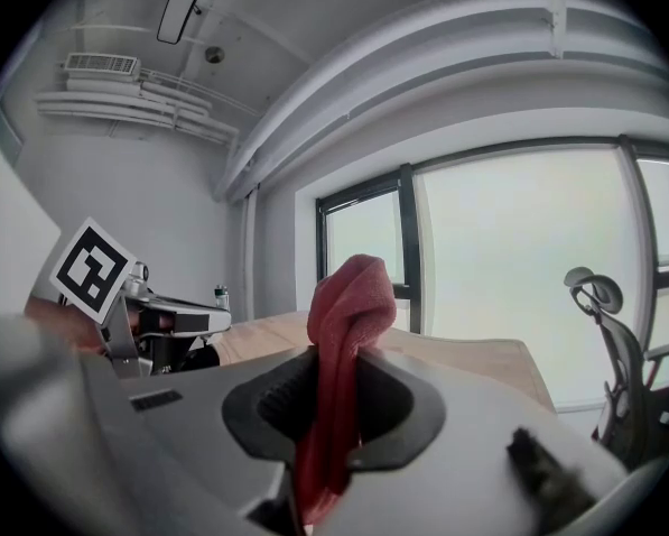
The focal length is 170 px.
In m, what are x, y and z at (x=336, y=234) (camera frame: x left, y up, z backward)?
(-0.022, 0.321, -1.622)

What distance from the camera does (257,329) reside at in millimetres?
909

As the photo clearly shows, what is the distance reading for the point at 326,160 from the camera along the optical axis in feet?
3.948

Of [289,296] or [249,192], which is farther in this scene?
[249,192]

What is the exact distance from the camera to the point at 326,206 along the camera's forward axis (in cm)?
162.1

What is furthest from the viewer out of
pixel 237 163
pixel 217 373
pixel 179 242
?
pixel 179 242

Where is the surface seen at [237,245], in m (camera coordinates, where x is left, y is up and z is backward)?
(1.277, 0.292, -2.035)

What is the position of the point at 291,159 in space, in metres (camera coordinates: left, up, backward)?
(0.382, 0.961, -1.328)

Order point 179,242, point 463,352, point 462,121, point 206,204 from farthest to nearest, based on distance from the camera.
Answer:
point 206,204 > point 179,242 > point 462,121 > point 463,352

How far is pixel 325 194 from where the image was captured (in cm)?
158.5

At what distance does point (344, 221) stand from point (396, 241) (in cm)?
54.6

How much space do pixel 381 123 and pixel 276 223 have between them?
4.353 ft

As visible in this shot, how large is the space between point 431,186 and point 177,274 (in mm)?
2582

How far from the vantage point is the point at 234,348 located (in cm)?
64.2

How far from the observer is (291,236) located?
1.505 metres

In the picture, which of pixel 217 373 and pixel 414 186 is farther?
pixel 414 186

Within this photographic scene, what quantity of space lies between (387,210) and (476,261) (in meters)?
0.736

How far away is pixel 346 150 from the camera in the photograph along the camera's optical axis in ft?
3.496

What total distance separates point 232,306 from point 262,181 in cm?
157.4

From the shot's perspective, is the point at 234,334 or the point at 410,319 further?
the point at 410,319

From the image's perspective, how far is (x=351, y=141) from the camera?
1037 millimetres

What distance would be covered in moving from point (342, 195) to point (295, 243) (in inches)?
24.43

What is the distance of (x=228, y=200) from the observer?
6.388 feet
